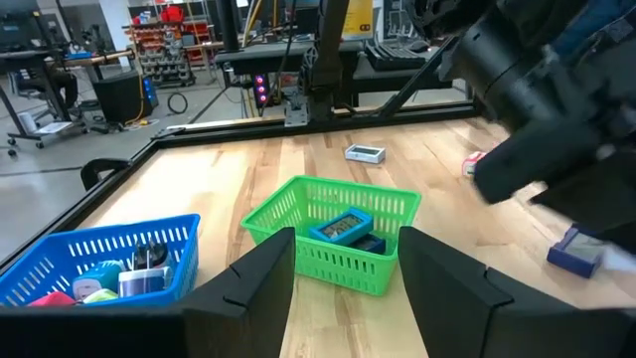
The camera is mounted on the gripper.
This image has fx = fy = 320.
1. Up-down offset from the TCP line to the blue tray seen at 67,253, per the wrist camera in millimeters?
120 down
2. Which way to the blue tray seen at 67,253 from the tool tip, left or right?
left
3. Compared with the jaws, is the green tray seen at 312,199 on the left or the right?
left
4. By how much should the gripper move forward to bring its tips level with the blue tray seen at 67,253 in millimeters? Leave out the unit.
176
